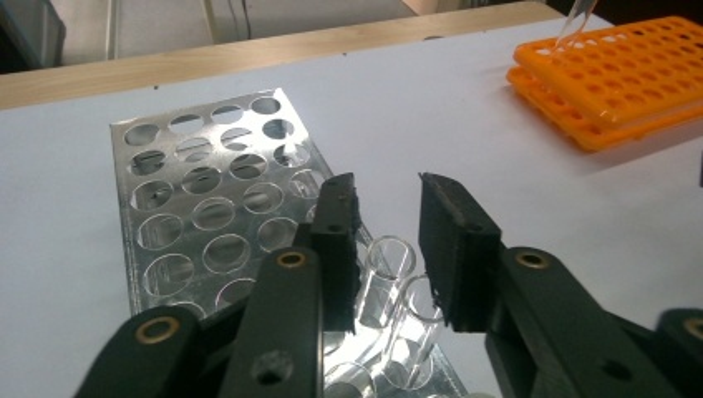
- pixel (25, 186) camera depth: 0.259 m
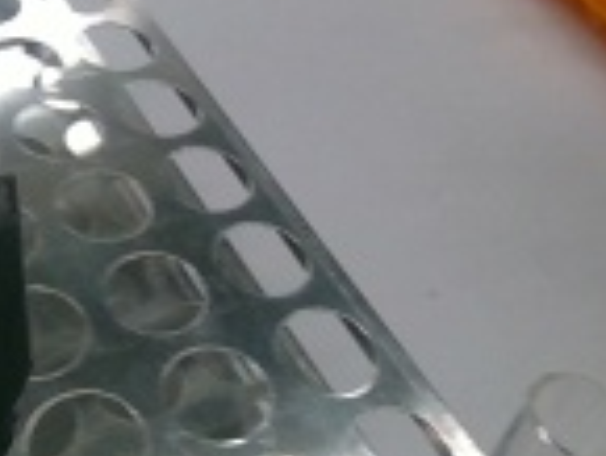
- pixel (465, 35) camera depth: 0.389 m
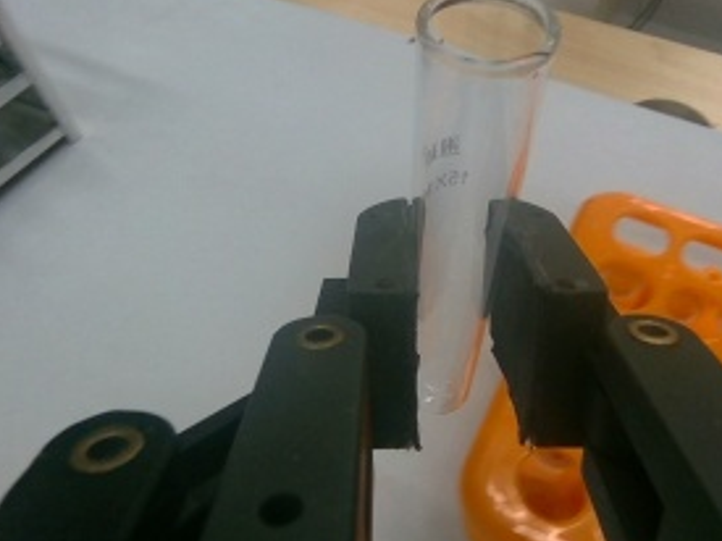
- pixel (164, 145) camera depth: 0.286 m
